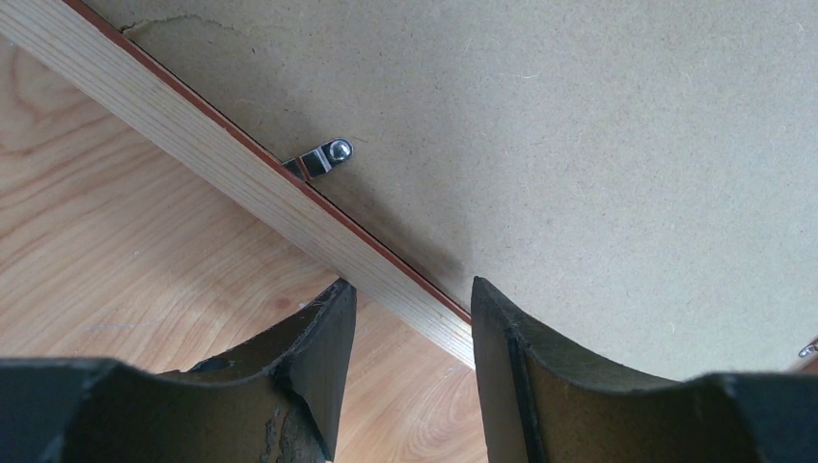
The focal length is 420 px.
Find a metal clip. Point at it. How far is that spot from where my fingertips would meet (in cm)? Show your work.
Where the fingertips would meet: at (412, 284), depth ≈ 14.9 cm
Metal clip: at (331, 154), depth ≈ 12.9 cm
Ahead = object depth − fingertip depth = 12.9 − 14.9 = -2.0 cm
Right of the fingertips ≈ -2.5 cm
Down from the fingertips ≈ -4.3 cm
Total distance = √(ahead² + right² + down²) = √((-2.0)² + (-2.5)² + (-4.3)²) = 5.4 cm
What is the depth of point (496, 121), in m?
0.136
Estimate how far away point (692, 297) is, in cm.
19.9
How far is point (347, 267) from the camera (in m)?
0.147
